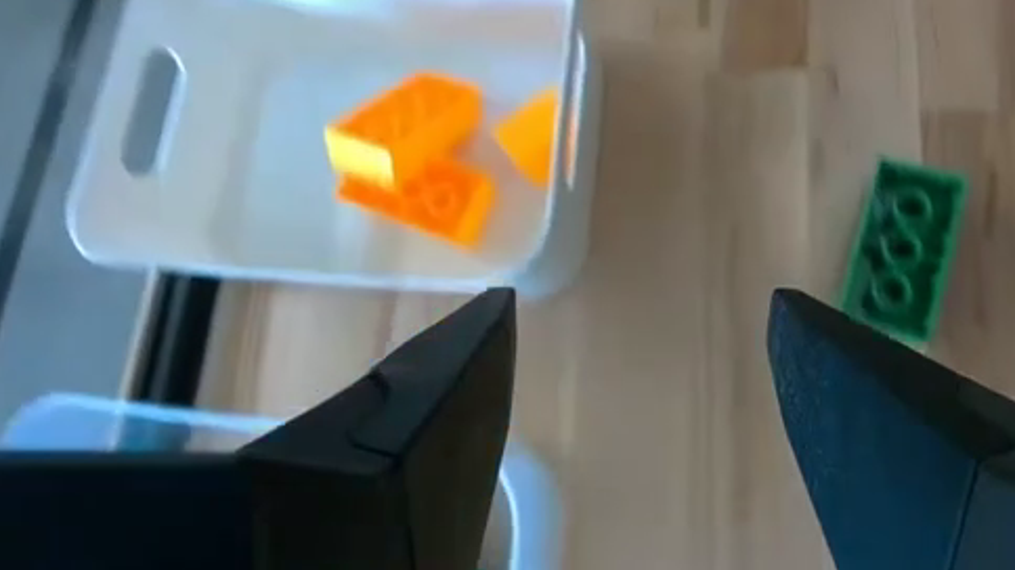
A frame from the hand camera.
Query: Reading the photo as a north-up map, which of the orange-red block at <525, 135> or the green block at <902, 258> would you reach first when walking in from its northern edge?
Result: The orange-red block
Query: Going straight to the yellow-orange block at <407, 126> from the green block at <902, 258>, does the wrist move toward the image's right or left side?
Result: Left
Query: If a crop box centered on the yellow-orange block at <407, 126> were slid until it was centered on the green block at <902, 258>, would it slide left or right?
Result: Right
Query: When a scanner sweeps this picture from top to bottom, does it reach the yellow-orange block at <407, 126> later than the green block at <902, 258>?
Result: No
